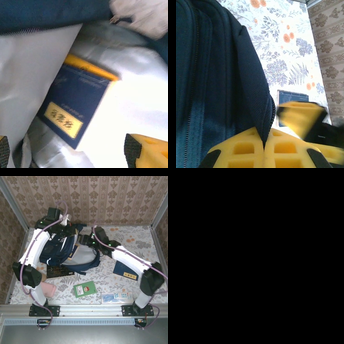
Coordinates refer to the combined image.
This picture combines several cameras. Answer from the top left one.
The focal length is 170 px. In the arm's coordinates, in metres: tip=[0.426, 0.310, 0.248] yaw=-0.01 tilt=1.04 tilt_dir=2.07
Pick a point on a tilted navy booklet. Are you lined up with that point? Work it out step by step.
Tilted navy booklet: at (74, 101)
Spot straight below the gripper: (149, 146)
Offset right in the image ≈ -0.111 m
Offset up in the image ≈ 0.081 m
Image right, in the arm's axes = (cos(yaw), sin(yaw)) = (cos(-0.01), sin(-0.01)) = (1.000, -0.010)
Image up, in the arm's axes = (-sin(yaw), cos(yaw)) = (0.010, 1.000)
Move = offset right * image right + offset up * image up = -0.111 * (1.000, -0.010) + 0.081 * (0.010, 1.000) = (-0.110, 0.082) m
Target = tip + move = (0.426, 0.310) + (-0.110, 0.082) = (0.316, 0.392) m
Distance to move = sqrt((-0.110)^2 + 0.082^2) = 0.137 m
Lined up (within 0.02 m)? 0.137 >= 0.02, so no
